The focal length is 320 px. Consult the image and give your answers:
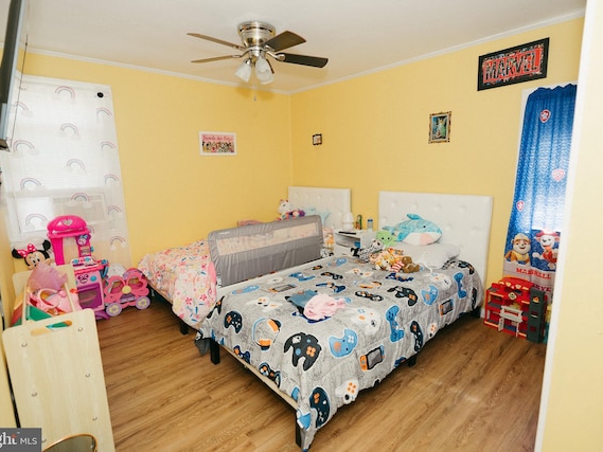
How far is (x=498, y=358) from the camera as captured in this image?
7.89 ft

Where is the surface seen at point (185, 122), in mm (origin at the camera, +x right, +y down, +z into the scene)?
(-1375, -1243, 3834)

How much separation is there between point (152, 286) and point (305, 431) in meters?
2.52

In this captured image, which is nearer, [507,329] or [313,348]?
[313,348]

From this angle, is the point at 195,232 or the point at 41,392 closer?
the point at 41,392

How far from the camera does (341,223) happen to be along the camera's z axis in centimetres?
407

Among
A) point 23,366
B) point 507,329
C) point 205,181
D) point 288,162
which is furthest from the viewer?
point 288,162

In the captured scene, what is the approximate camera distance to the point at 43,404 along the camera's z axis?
1.42 m

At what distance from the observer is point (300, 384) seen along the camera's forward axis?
163cm

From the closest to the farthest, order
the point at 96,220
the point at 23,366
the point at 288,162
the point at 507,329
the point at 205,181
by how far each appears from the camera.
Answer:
the point at 23,366
the point at 507,329
the point at 96,220
the point at 205,181
the point at 288,162

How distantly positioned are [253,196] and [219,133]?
949 millimetres

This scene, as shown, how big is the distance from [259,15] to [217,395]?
8.77ft

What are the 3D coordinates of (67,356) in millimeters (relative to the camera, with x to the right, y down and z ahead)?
(-1048, 584, 1449)

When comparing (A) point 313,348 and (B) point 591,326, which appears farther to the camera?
(A) point 313,348

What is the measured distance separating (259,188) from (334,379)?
3.27m

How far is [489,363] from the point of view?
2348 millimetres

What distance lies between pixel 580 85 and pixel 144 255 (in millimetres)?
3895

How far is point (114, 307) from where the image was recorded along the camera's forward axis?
336 centimetres

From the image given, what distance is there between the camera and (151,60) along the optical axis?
3270 mm

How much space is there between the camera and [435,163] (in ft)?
10.6

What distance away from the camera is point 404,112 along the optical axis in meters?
3.41

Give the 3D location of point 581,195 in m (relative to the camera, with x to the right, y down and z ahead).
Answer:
(0.76, -0.08, 0.85)

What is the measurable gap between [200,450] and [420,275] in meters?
1.95
